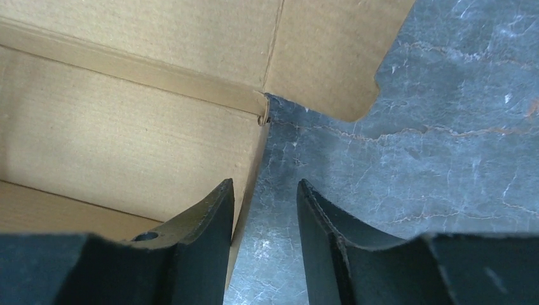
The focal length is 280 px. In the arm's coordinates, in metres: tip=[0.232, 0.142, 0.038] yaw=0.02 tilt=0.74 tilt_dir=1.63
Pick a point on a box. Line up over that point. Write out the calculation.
Box: at (137, 79)
Going straight down, the gripper lands at: (267, 171)
Error right in the image: about -0.080 m
Error up in the image: about 0.059 m
Image right, in the arm's axes = (cos(yaw), sin(yaw)) = (cos(0.02), sin(0.02)) = (1.000, 0.020)
Image up, in the arm's axes = (-sin(yaw), cos(yaw)) = (-0.020, 1.000)
Move = error right * image right + error up * image up = -0.080 * (1.000, 0.020) + 0.059 * (-0.020, 1.000) = (-0.081, 0.057) m
New position = tip + move = (0.232, 0.142) + (-0.081, 0.057) = (0.151, 0.199) m
Length of the move = sqrt((-0.081)^2 + 0.057^2) = 0.099 m
Lined up before moving (within 0.02 m)? 0.099 >= 0.02, so no
